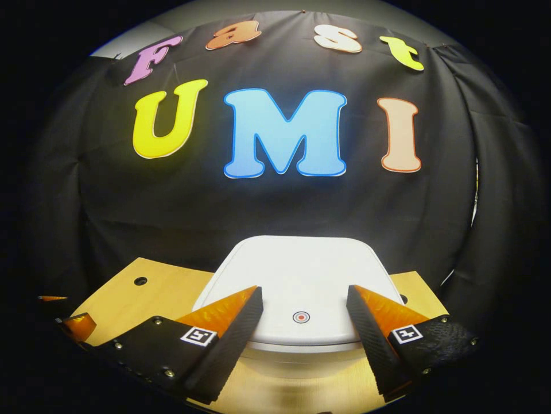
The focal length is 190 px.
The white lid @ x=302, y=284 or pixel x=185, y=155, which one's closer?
The white lid @ x=302, y=284.
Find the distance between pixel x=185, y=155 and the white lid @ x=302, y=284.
52.3 cm.
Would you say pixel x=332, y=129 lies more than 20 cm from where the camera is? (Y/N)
Y.
